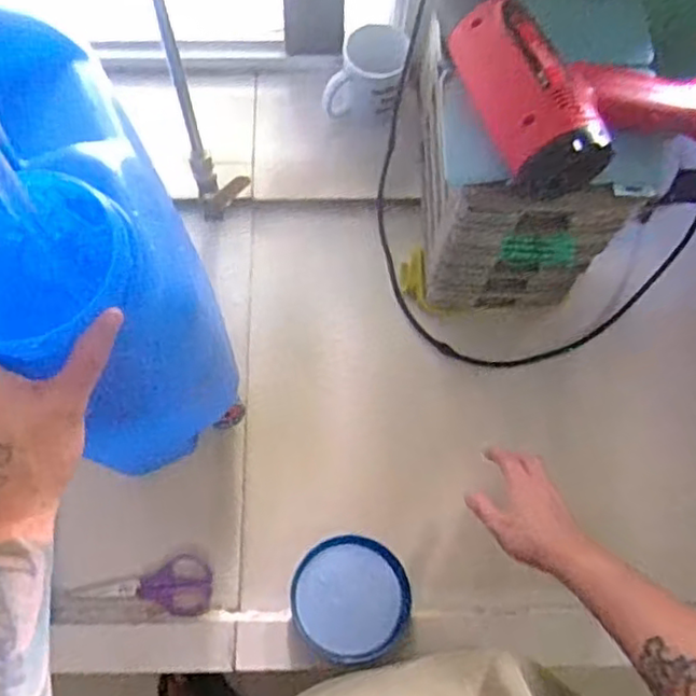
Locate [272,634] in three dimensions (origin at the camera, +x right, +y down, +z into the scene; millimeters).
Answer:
(-77, 289, 732)

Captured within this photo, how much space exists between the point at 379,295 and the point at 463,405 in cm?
16.1

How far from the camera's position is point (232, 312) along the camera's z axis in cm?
84.4

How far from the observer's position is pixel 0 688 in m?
0.358

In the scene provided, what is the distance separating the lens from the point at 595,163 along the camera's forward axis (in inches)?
21.76

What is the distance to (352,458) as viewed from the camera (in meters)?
0.803

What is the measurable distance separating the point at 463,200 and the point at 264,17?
49.4 centimetres

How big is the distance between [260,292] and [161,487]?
0.816ft

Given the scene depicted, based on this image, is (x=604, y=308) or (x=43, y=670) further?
(x=604, y=308)

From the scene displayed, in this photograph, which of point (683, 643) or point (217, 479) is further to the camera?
point (217, 479)

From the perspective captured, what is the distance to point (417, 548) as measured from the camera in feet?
2.571

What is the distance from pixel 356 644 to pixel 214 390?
29.0 cm

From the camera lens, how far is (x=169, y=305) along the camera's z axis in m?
0.689

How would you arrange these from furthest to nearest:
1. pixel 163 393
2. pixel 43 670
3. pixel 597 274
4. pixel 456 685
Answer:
pixel 597 274 → pixel 163 393 → pixel 456 685 → pixel 43 670

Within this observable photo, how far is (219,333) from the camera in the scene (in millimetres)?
731

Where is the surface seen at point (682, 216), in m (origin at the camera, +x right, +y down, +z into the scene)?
(0.410, -0.162, 0.872)

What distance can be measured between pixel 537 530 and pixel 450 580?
6.91 inches

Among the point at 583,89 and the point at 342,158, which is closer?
the point at 583,89

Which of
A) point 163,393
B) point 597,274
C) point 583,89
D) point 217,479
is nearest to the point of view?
point 583,89

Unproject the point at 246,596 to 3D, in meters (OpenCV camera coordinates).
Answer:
(-0.108, 0.262, 0.762)

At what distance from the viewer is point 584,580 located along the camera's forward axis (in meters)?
0.574

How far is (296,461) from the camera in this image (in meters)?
0.801

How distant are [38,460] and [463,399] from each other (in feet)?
1.741
